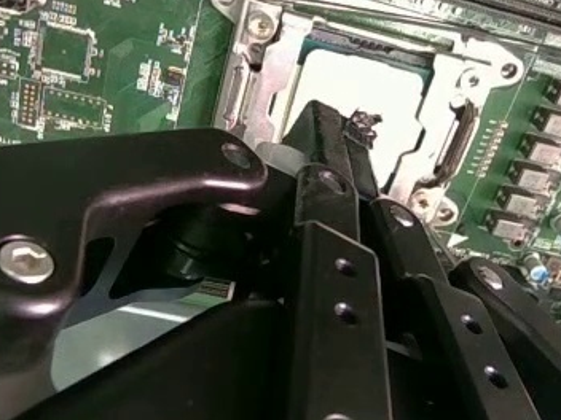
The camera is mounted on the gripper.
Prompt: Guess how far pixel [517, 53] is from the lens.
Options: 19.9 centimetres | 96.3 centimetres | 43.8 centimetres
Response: 19.9 centimetres

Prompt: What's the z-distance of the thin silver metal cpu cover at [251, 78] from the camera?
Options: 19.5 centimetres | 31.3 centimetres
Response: 19.5 centimetres

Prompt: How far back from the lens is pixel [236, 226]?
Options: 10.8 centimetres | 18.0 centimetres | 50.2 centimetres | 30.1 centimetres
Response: 10.8 centimetres

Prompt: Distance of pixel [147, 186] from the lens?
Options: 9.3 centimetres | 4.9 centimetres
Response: 9.3 centimetres

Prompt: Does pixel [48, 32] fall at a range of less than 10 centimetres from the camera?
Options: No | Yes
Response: No

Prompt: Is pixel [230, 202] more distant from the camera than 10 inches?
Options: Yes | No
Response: No

